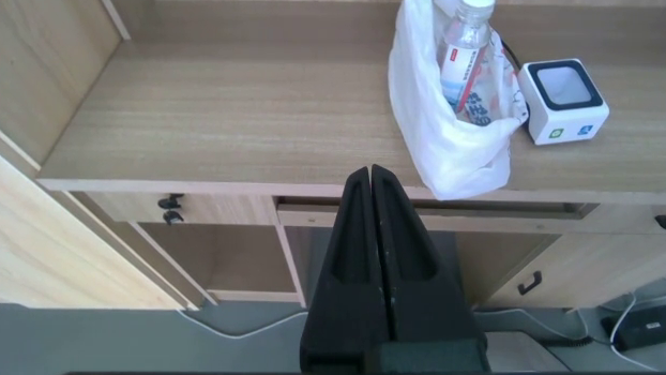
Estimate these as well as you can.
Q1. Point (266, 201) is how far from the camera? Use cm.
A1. The depth is 53.9cm.

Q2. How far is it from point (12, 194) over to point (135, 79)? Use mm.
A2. roughly 247mm

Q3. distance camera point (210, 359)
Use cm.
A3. Around 99.0cm.

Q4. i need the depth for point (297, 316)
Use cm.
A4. It's roughly 106.5cm from the lens.

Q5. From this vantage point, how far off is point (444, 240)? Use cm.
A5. 116.9cm or so.

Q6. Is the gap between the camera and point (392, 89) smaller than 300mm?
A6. no

